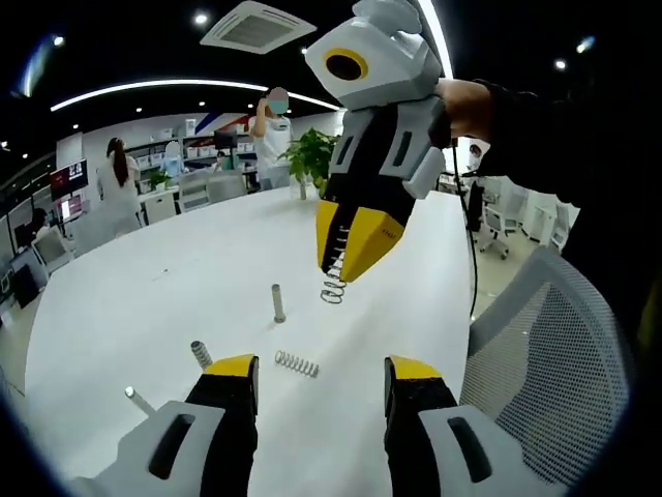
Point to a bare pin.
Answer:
[276, 303]

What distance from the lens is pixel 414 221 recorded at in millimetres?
764

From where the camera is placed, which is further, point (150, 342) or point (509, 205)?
point (509, 205)

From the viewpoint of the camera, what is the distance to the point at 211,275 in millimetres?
404

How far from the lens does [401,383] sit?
7.7 centimetres

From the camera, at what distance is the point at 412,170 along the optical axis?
10.5 cm

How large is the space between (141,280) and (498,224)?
312.9 cm

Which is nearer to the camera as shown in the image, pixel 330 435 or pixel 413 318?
pixel 330 435

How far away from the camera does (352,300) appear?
13.53 inches

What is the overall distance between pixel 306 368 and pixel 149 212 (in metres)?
2.87

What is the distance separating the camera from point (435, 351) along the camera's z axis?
0.780 ft

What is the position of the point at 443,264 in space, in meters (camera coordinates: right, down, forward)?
(0.271, 0.015, 0.454)

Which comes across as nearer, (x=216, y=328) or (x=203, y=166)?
(x=216, y=328)

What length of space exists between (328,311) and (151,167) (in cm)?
543.1

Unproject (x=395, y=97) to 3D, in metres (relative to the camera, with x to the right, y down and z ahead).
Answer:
(0.046, -0.104, 0.109)

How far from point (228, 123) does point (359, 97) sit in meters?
6.35

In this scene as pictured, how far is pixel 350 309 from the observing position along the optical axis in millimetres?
324

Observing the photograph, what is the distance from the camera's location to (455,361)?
0.22m
